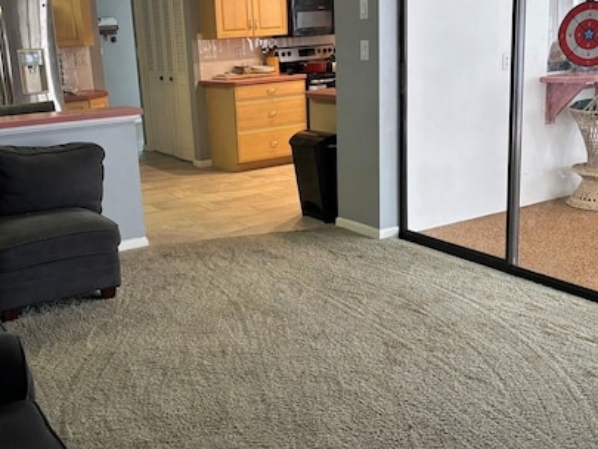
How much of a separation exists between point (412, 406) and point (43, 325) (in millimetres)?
1772

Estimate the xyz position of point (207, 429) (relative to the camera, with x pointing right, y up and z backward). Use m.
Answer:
(-0.31, -0.69, -2.42)

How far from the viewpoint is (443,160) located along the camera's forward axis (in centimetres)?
449

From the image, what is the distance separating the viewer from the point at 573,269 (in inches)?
149

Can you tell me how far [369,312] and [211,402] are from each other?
3.41 feet

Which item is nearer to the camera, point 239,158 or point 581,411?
point 581,411

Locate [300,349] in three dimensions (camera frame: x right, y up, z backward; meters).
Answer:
(0.00, -0.52, -3.00)

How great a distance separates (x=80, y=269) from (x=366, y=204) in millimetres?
1913

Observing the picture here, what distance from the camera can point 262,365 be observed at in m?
2.87

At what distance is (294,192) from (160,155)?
8.26 feet

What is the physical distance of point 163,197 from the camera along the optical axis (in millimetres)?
5859

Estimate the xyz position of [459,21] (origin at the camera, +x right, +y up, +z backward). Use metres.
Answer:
(0.96, 1.21, -4.26)

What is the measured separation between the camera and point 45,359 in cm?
295

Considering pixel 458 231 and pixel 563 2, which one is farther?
pixel 458 231

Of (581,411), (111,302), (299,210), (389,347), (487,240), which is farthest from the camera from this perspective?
(299,210)

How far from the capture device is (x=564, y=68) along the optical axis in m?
3.74

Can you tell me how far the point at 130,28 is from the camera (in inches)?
401

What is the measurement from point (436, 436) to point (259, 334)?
102cm

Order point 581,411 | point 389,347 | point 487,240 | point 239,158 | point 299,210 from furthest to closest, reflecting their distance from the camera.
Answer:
point 239,158
point 299,210
point 487,240
point 389,347
point 581,411

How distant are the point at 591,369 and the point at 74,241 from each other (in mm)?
2292

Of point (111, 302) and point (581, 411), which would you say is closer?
point (581, 411)

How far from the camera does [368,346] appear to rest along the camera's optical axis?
119 inches

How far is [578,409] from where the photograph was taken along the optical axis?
8.26ft
